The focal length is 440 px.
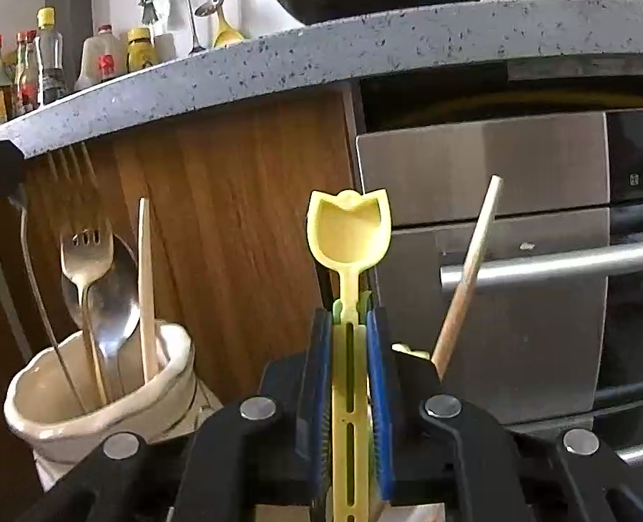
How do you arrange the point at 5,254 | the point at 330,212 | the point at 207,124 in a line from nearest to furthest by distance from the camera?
1. the point at 330,212
2. the point at 207,124
3. the point at 5,254

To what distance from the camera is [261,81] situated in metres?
0.296

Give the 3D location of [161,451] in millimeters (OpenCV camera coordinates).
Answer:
(-31, 38, 76)

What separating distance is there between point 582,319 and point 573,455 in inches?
12.94

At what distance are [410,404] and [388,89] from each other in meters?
0.310

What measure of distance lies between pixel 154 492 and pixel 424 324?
0.319 metres

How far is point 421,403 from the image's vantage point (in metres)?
0.083

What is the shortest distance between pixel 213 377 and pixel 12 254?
0.984 feet

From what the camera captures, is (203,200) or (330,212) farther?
(203,200)

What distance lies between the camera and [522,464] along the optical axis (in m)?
0.067

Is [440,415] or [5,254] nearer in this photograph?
[440,415]

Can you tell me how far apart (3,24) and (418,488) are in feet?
3.703

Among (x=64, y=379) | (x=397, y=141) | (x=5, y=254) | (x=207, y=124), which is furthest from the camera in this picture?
(x=5, y=254)

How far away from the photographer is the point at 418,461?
0.237ft

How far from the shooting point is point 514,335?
1.156ft

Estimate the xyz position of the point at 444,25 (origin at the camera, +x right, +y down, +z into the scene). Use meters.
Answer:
(0.082, -0.157, 0.257)

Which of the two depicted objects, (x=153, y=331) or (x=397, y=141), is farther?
(x=397, y=141)

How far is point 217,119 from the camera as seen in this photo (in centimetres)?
34.1

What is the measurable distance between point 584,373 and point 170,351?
1.196ft

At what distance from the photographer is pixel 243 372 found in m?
0.423

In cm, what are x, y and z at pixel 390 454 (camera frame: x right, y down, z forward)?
(1.2, 3.5, 7.4)

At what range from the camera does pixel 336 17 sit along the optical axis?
1.668ft

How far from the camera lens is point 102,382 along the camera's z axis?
175mm
